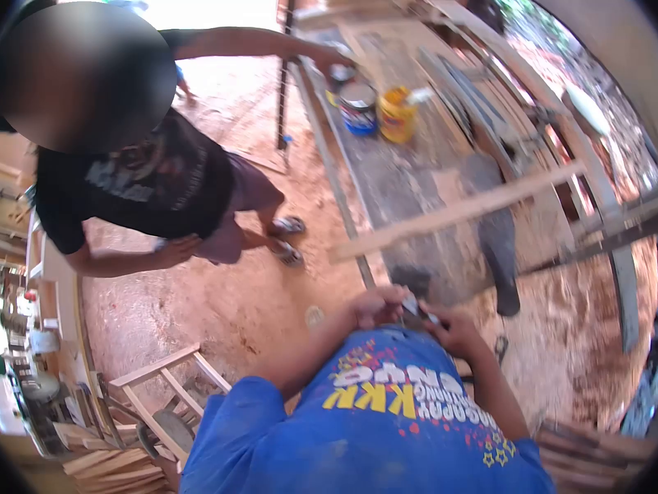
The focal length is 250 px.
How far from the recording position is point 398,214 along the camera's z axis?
60.9 centimetres

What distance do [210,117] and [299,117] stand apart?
926 millimetres

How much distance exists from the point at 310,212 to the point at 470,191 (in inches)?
42.40

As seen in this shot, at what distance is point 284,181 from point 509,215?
4.476ft

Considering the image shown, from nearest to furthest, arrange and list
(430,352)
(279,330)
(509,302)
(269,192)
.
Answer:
(430,352) < (509,302) < (269,192) < (279,330)

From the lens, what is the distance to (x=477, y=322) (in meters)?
1.264

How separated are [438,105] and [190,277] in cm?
170.1

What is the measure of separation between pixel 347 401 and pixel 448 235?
1.593 ft

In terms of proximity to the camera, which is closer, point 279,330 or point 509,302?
point 509,302

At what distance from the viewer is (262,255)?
4.841ft

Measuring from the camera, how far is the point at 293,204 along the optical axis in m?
1.554

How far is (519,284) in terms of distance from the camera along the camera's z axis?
4.107 feet

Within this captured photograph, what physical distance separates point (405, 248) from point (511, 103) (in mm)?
690

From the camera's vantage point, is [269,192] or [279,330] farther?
[279,330]

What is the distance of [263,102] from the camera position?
5.728ft

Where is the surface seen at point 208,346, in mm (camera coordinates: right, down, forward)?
(-781, 652, 1419)

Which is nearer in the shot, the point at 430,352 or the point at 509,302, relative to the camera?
the point at 430,352

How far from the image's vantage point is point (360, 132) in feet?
2.208

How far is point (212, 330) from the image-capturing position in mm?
1472

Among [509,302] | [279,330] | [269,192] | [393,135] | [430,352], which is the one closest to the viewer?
[430,352]

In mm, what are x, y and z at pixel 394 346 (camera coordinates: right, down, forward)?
(103, 157, 365)

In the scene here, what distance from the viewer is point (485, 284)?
541mm

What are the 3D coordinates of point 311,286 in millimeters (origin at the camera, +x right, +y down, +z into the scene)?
(-97, 224, 1411)
